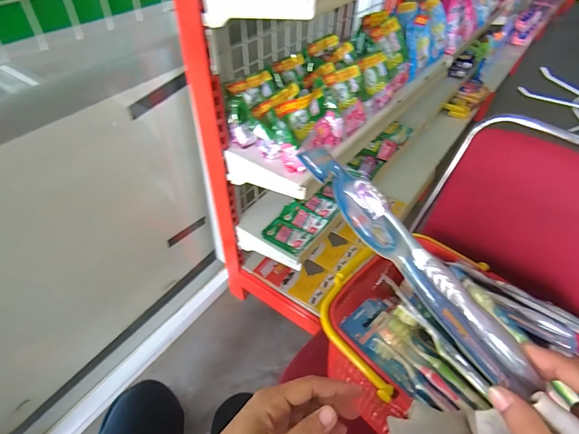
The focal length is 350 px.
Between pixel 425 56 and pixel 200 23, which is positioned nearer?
pixel 200 23

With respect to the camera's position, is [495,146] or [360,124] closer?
[495,146]

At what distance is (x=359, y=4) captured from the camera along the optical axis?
126.1 cm

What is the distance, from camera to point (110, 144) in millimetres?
848

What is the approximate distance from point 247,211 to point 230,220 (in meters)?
0.122

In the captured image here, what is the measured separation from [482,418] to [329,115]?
2.175ft

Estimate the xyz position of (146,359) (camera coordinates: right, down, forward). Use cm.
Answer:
(-45.8, 45.7, 111.7)

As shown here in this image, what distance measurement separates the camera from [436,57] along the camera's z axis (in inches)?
46.95

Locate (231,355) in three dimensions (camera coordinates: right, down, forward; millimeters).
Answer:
(-197, 473, 1192)

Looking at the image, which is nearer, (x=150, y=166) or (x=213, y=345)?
(x=150, y=166)

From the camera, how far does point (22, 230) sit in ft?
2.458

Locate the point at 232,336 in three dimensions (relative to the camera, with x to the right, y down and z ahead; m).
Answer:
(-0.201, 0.420, 1.224)

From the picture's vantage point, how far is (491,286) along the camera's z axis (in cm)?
56.5

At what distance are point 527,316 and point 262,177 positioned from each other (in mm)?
600

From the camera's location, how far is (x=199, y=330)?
1.222m

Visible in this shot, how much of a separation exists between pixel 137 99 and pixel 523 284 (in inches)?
35.66

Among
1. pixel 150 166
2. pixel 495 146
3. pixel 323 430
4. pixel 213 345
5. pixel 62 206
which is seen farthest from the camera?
pixel 213 345

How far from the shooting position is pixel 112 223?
97.0 centimetres

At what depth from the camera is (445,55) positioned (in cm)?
126.4

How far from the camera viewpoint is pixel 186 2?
23.43 inches

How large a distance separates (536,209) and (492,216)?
6.6cm

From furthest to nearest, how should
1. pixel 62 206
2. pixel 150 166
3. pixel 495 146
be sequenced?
pixel 150 166, pixel 62 206, pixel 495 146

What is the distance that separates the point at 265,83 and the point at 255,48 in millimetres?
77
